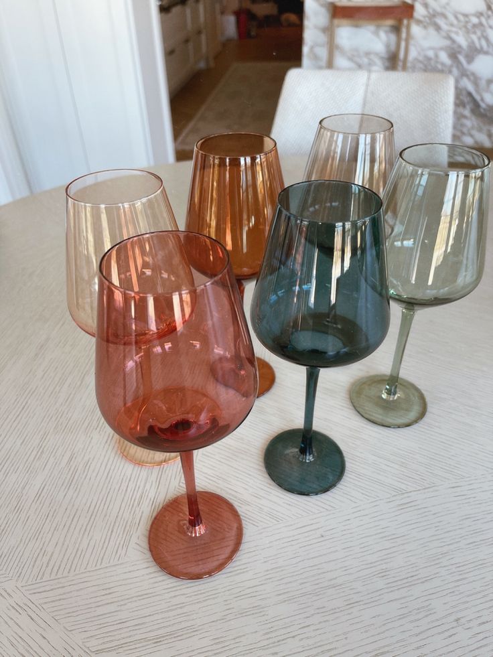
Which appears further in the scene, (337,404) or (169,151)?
(169,151)

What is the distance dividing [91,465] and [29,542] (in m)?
0.08

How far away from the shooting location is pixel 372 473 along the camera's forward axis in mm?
439

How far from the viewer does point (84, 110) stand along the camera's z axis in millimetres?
1746

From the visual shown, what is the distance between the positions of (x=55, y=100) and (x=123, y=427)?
168 centimetres

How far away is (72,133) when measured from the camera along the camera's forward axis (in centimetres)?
177

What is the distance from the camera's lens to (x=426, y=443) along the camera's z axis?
0.46 m

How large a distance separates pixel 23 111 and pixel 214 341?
1751 millimetres

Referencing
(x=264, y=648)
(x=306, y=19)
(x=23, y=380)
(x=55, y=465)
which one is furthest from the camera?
(x=306, y=19)

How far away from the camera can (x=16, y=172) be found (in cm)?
179

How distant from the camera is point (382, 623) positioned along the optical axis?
1.13 feet

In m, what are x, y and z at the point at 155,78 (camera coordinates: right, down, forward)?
(-0.32, -0.88, 1.87)

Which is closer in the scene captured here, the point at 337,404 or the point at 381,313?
the point at 381,313

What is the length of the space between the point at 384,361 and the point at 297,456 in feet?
0.54

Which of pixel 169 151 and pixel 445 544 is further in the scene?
pixel 169 151

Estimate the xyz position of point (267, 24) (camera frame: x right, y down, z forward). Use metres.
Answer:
(0.20, -2.87, 5.04)

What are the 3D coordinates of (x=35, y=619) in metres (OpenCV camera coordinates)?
(-0.14, 0.19, 0.35)

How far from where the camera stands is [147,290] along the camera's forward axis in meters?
0.40

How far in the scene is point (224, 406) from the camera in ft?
1.13

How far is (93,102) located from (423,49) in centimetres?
182

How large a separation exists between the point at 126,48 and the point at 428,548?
5.62 ft

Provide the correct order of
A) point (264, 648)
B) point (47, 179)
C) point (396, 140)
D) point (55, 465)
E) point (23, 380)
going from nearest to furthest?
point (264, 648), point (55, 465), point (23, 380), point (396, 140), point (47, 179)

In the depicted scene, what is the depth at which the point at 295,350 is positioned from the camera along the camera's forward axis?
39 centimetres
